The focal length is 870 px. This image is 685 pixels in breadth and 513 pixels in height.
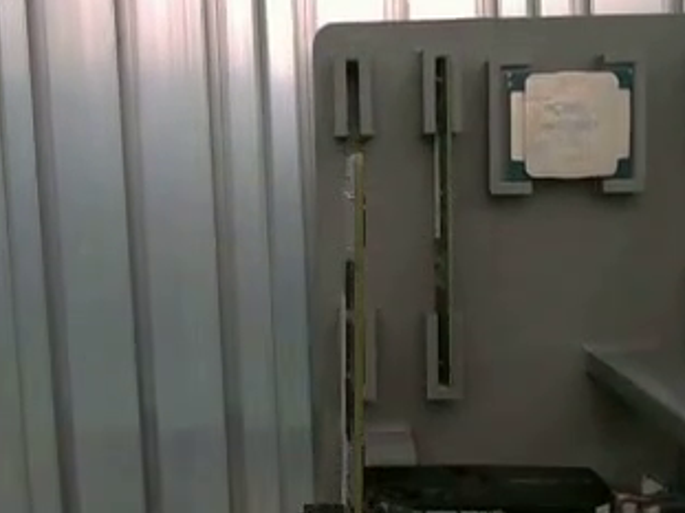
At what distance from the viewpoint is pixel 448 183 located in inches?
14.30

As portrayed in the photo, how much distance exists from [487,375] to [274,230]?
114 mm

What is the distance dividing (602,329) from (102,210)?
8.98 inches

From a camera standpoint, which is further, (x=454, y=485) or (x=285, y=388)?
(x=285, y=388)

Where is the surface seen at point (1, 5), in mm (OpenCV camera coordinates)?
(-153, -112, 382)

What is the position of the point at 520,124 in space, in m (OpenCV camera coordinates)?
(0.074, -0.055, 0.362)

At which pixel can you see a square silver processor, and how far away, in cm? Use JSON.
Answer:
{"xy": [573, 122], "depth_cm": 36.1}

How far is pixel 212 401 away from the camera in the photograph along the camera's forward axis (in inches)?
15.58

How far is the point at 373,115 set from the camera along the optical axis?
14.72 inches

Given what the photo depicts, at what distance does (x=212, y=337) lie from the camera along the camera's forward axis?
0.394 meters

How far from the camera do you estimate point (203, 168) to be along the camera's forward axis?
38.8 cm

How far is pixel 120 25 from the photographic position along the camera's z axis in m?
0.385

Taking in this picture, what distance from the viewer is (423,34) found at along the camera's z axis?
0.372 m

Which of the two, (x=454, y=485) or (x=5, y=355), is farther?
(x=5, y=355)

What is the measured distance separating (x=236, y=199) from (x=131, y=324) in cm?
7.5

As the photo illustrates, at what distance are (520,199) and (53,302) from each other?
214mm

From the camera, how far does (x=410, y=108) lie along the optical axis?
0.373 metres

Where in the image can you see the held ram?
(355,386)

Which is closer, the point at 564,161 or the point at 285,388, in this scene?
the point at 564,161
